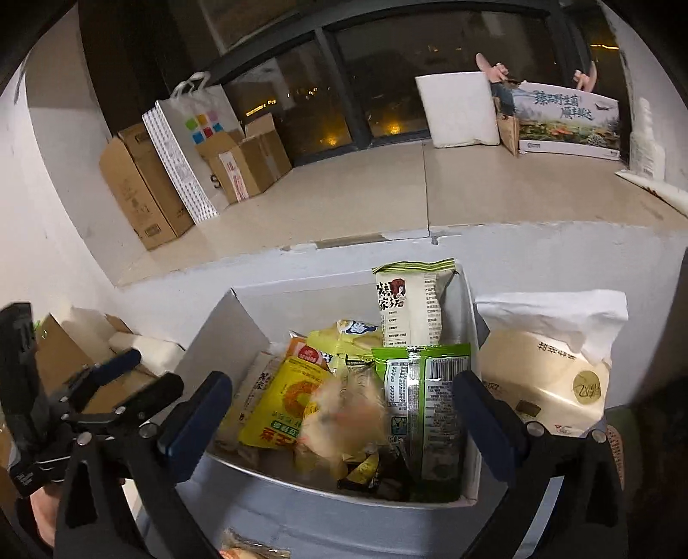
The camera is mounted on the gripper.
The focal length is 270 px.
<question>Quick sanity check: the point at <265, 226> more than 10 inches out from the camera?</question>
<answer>Yes</answer>
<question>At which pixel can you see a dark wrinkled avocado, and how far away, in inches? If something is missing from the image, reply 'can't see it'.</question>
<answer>can't see it</answer>
